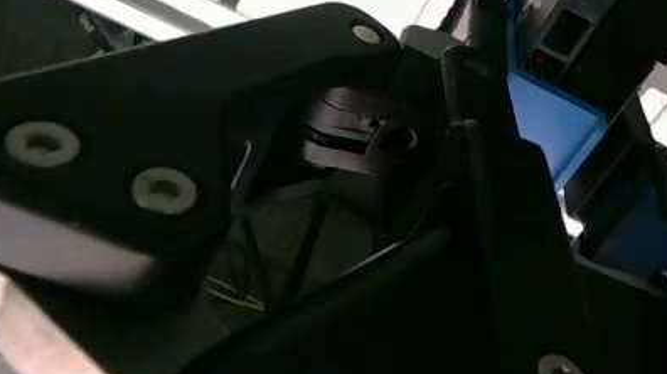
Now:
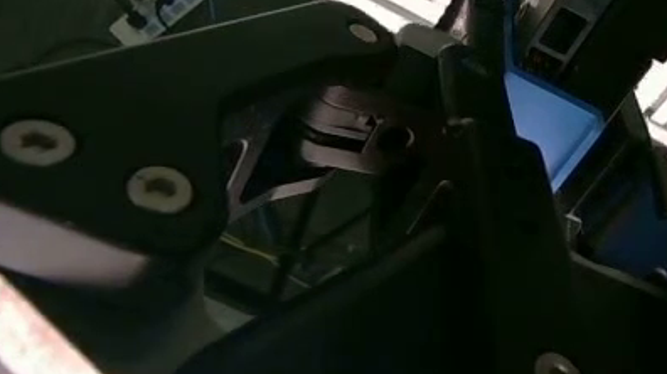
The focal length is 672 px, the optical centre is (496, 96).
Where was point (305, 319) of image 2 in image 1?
on the gripper
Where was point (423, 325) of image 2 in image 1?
on the gripper
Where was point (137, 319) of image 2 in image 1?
on the gripper
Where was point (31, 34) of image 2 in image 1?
out of view
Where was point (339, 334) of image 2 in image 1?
on the gripper
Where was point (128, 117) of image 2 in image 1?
on the gripper
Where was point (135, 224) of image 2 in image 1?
on the gripper
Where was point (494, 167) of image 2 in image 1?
on the gripper
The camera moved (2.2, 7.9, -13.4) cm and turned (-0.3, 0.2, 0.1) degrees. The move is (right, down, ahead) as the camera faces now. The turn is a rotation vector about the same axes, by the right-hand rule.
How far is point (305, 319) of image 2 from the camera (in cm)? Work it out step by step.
In image 1: it moves with the camera, so can't triangulate
Depth by eye ≈ 6.6 cm
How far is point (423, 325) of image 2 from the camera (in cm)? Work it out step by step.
In image 1: it moves with the camera, so can't triangulate
Depth by eye ≈ 7.1 cm
